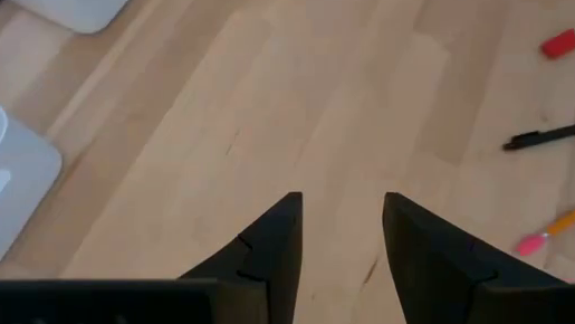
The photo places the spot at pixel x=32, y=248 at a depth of 0.33 m.
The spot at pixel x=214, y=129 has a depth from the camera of 0.36 m.
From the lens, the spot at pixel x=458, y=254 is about 0.07 m away.
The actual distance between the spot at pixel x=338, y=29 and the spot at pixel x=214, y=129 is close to 0.17 m.
